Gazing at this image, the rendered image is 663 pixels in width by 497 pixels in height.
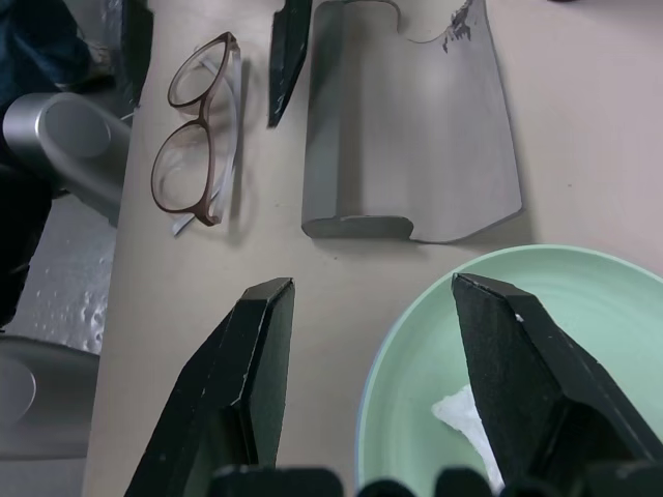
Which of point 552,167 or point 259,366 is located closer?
point 259,366

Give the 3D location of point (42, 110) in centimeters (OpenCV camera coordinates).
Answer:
(-22.7, -11.2, 32.1)

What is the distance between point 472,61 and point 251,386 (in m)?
0.269

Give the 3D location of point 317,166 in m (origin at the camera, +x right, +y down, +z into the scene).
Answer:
(-0.005, -0.048, 0.234)

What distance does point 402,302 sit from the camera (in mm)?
212

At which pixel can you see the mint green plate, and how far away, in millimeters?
[585, 300], 210 millimeters

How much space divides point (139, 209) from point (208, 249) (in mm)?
46

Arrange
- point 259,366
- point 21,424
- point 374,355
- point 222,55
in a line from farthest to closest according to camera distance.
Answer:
1. point 21,424
2. point 222,55
3. point 374,355
4. point 259,366

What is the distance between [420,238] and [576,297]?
3.38 inches

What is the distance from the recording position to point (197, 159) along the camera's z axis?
9.27 inches

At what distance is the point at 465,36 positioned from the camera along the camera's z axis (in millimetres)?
271

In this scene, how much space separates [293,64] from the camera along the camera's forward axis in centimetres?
19.4

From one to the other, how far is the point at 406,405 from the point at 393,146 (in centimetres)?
14.3

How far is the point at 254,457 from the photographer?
6.6 cm

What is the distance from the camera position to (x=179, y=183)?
9.06 inches

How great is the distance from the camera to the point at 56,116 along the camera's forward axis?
32.7 centimetres

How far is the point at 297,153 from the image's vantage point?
0.240 metres

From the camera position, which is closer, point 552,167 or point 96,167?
point 552,167
